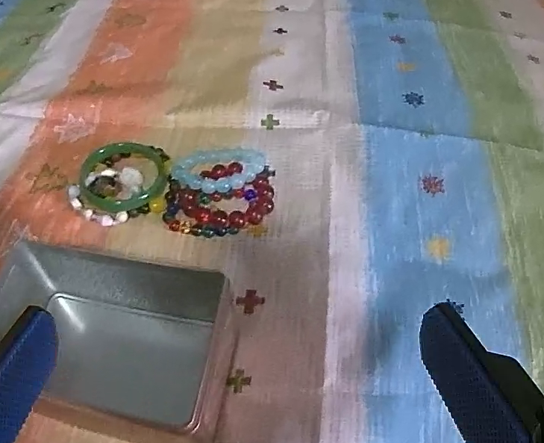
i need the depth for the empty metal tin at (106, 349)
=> 11.0 in
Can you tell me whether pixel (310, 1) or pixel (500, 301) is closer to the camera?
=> Pixel (500, 301)
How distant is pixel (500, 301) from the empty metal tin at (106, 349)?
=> 11.0 in
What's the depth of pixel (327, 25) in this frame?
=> 20.4 in
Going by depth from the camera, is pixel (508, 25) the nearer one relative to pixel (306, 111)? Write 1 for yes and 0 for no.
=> 0
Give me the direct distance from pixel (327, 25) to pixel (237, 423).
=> 17.8 in
